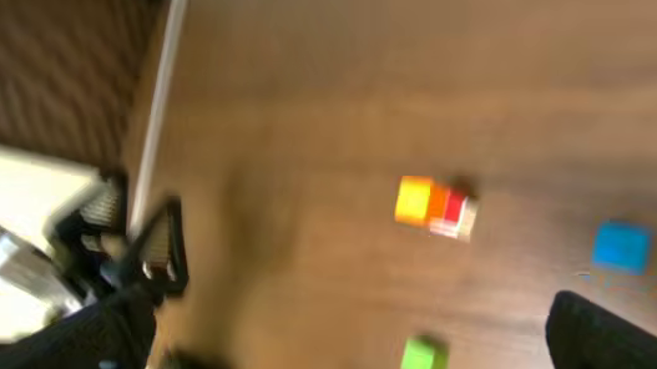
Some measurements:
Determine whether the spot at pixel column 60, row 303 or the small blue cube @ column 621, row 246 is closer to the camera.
The small blue cube @ column 621, row 246, by the look of it.
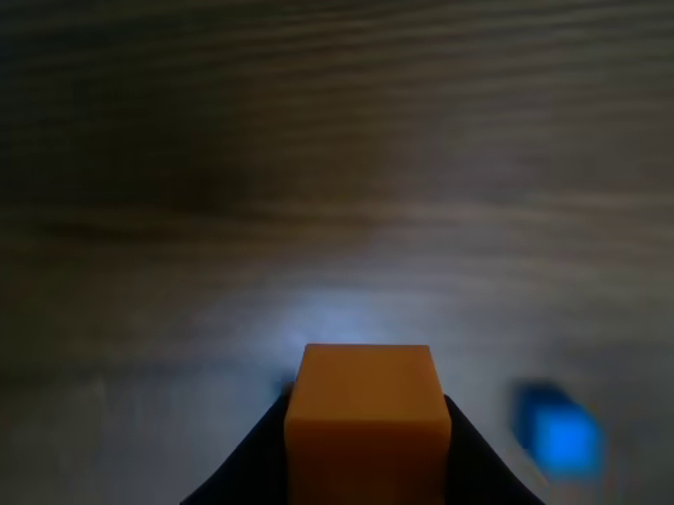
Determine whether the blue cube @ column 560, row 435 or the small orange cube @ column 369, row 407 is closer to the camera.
The small orange cube, by the look of it.
